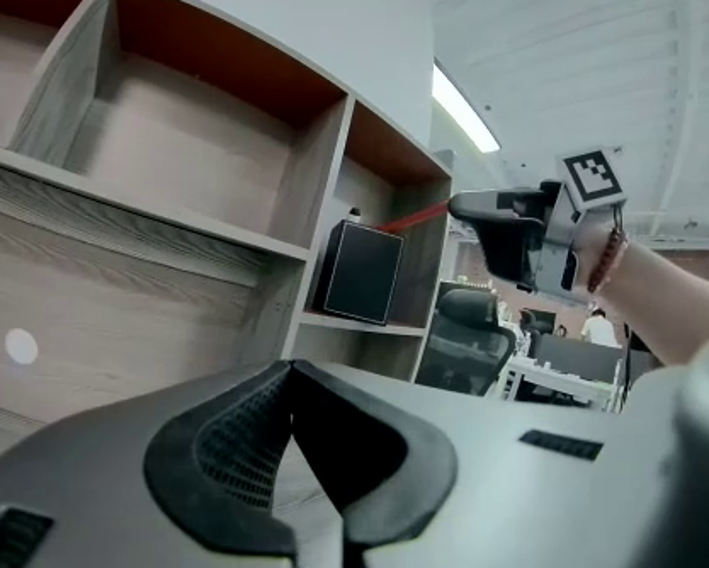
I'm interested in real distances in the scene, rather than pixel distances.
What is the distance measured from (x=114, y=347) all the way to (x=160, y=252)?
147 millimetres

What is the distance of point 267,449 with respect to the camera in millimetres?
90

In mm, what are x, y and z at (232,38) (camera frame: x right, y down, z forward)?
(-118, -265, 177)

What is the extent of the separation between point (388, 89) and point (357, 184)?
0.859 ft

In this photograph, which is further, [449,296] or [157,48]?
[449,296]

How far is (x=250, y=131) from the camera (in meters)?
0.313

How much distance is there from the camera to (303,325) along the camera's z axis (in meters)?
0.436

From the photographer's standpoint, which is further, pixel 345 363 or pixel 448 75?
pixel 448 75

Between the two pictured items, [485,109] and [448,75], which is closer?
[448,75]

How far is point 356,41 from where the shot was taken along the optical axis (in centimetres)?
41.4

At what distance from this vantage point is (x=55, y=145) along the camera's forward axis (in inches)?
4.94

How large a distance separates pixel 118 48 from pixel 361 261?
43.8 centimetres

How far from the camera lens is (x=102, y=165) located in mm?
193

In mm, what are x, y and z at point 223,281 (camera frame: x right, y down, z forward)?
(-180, 1, 327)

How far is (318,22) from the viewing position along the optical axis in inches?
13.69

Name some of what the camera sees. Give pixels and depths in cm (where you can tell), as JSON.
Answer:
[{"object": "black box", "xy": [363, 272], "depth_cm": 32.3}, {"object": "pen", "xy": [419, 218]}]

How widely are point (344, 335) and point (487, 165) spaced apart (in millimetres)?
3473

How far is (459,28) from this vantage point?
129.0 cm
